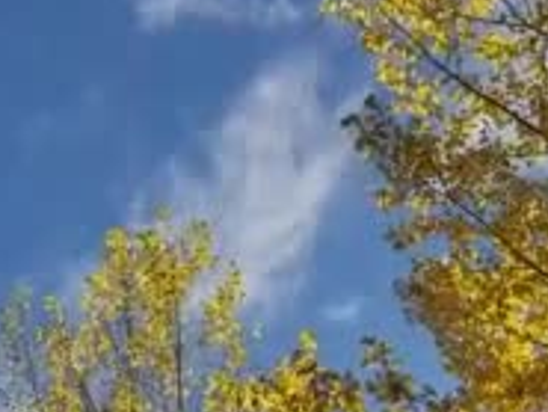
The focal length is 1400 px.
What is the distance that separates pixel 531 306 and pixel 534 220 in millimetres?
456

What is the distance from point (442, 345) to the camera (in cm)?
730

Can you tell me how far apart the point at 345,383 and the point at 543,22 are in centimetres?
223

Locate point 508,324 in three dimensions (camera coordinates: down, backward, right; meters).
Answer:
(0.60, -7.09, 1.18)

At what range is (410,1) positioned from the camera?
774 centimetres

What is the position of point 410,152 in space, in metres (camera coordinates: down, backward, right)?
(-0.27, -7.09, 0.69)

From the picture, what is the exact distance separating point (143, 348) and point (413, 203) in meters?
5.39

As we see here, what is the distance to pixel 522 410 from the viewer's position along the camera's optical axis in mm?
7069

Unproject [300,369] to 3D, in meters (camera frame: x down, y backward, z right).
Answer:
(0.78, -6.76, 0.13)

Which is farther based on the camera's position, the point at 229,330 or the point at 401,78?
the point at 229,330

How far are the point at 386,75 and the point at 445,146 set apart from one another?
64cm

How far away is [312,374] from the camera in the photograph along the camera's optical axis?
6.71 meters

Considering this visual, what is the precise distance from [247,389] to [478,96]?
6.31 feet

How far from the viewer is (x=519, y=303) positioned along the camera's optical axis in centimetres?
712

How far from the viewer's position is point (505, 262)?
7032 millimetres

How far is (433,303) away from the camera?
23.8ft

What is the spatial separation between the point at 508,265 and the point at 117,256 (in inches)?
242

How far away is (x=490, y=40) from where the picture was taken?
7511 millimetres

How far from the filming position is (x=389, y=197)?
729 centimetres
